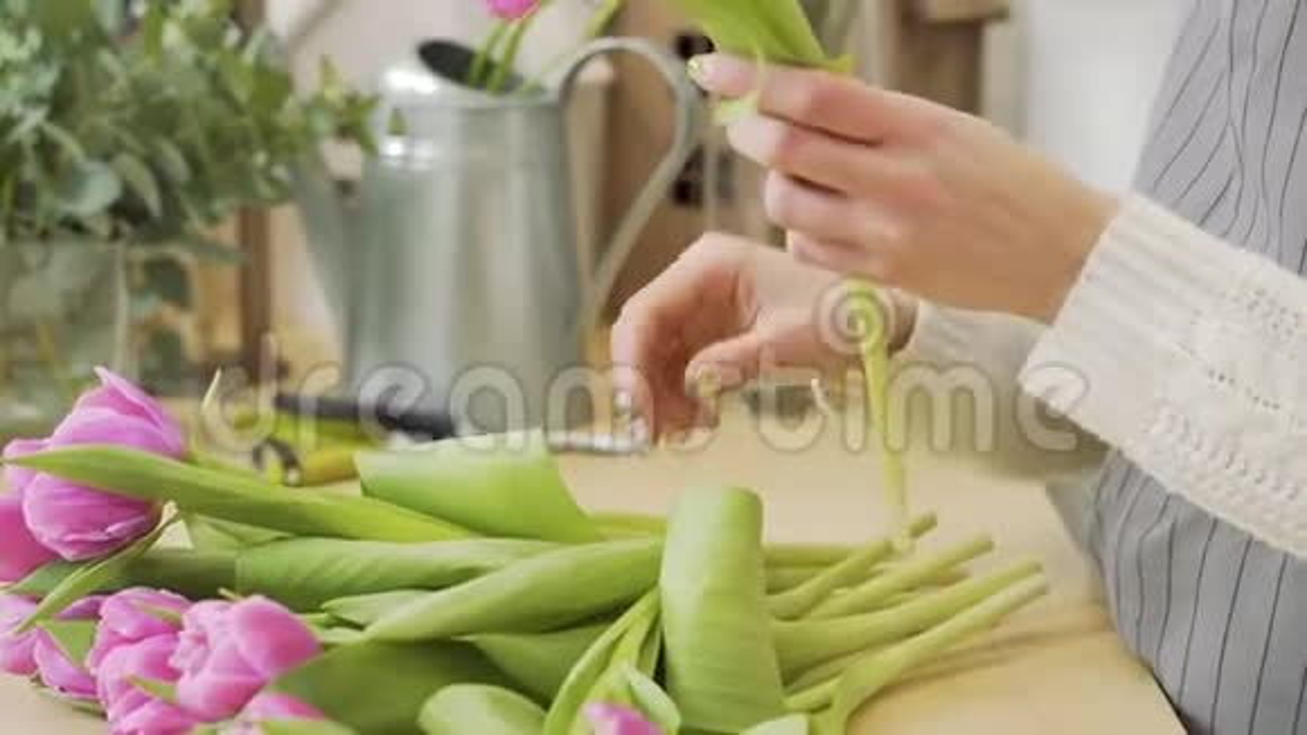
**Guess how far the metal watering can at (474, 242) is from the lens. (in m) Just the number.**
1.68

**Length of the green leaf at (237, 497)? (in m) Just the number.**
0.19

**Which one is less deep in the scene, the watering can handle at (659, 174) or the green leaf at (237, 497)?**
green leaf

